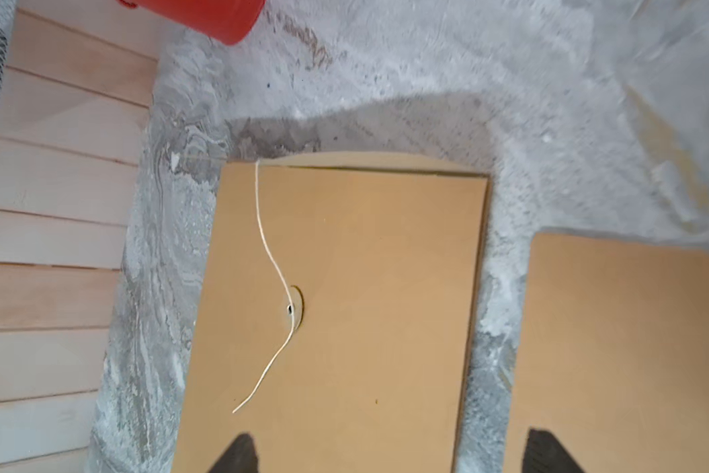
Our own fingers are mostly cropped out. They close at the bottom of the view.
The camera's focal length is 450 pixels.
the button at (295, 307) distance along gripper axis: 15.0 centimeters
sideways offset of the file bag at (371, 260) from fingertips: left 1.5 centimeters
the button at (295, 307) left/right of gripper: left
depth at the file bag at (371, 260): 22.9 centimeters
